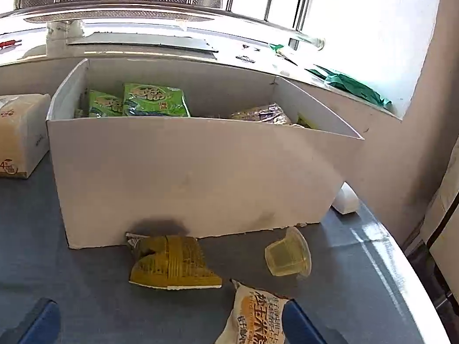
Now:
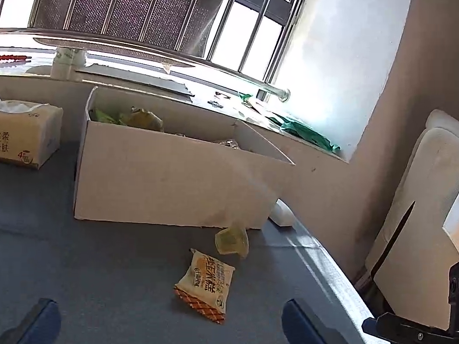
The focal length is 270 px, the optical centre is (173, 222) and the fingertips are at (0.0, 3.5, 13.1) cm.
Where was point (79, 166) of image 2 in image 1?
[55, 180]
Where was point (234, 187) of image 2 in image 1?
[285, 177]
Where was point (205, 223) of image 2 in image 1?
[249, 228]
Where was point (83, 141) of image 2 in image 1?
[51, 148]
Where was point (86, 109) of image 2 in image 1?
[55, 101]
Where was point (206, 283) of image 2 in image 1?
[254, 340]
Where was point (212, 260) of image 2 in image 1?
[262, 298]
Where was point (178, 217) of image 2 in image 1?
[212, 227]
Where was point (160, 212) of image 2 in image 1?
[186, 223]
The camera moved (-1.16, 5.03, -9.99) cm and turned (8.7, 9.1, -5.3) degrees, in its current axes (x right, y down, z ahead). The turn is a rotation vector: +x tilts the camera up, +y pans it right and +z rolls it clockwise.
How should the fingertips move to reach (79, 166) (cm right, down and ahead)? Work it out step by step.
Match in image 1: (55, 180)
Lens distortion: noticeable, but triangulation still works here
With the camera's turn undone = (55, 180) rotated by (-8.7, -9.1, 5.3) degrees = (5, 206)
Parallax in x = 5 − 79 = -74 px
Pixels from centre = 5 − 173 = -168 px
Depth = (focal length × move right − pixels from centre × move ahead) / parallax = (270 × (-1.16) − (-168) × (-9.99)) / (-74) = (-313.2 − 1678.32) / (-74) = -1991.52 / (-74) = 26.9 cm
Right of the camera ≈ -9.9 cm
Down from the camera ≈ -5.9 cm
From the fingertips = (right, down, depth) − fingertips = (-9.9, -5.9, 26.9) − (0.0, 3.5, 13.1) = (-9.9, -9.4, 13.8) cm
Between the fingers? no
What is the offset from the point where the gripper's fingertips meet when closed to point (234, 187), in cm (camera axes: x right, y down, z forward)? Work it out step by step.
Match in image 1: (285, 177)
Lens distortion: small
With the camera's turn undone = (285, 177) rotated by (-8.7, -9.1, 5.3) degrees = (238, 228)
Parallax in y = 228 − 187 = 41 px
Pixels from centre = 228 − 222 = 6 px
Depth = (focal length × move down − pixels from centre × move ahead) / parallax = (270 × 5.03 − 6 × (-9.99)) / 41 = (1358.1 − (-59.94)) / 41 = 1418.04 / 41 = 34.6 cm
Right of the camera ≈ 8.1 cm
Down from the camera ≈ -4.6 cm
From the fingertips = (right, down, depth) − fingertips = (8.1, -4.6, 34.6) − (0.0, 3.5, 13.1) = (8.1, -8.1, 21.5) cm
Between the fingers? no
